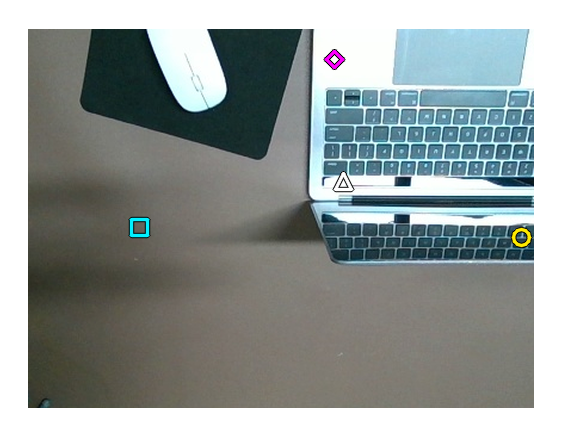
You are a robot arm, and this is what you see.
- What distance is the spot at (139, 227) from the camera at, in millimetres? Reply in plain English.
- I'd estimate 530 mm.
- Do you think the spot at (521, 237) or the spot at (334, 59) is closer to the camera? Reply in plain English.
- The spot at (521, 237) is closest.
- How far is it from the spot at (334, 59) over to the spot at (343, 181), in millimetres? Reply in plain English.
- About 128 mm, straight-line.
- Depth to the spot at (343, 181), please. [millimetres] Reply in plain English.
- Estimated at 522 mm.
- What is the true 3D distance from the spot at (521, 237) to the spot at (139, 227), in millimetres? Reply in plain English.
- Around 389 mm.
